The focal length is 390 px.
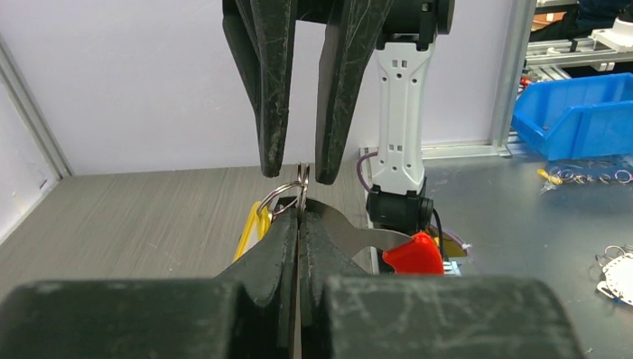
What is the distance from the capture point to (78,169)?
93.2 cm

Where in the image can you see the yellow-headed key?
[253,230]

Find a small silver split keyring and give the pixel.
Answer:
(284, 196)

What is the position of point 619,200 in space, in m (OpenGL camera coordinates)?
(0.518, -0.035, -0.680)

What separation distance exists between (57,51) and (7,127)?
197 mm

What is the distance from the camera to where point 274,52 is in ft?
0.38

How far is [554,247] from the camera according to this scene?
61.1 centimetres

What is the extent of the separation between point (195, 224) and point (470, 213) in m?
0.50

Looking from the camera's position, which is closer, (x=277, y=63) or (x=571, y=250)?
(x=277, y=63)

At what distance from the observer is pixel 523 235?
0.64m

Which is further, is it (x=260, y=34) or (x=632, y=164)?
(x=632, y=164)

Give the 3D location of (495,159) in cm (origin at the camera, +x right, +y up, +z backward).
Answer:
(36.7, 4.1, -81.2)

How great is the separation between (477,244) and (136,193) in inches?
26.71

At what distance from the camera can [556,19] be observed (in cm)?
151.2

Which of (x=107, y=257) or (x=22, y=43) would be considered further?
(x=22, y=43)

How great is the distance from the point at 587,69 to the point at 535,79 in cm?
20.7

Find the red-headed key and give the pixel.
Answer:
(413, 252)

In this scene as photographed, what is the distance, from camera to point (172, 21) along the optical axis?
0.72 meters

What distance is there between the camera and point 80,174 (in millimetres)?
932

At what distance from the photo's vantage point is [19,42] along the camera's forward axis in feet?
2.48
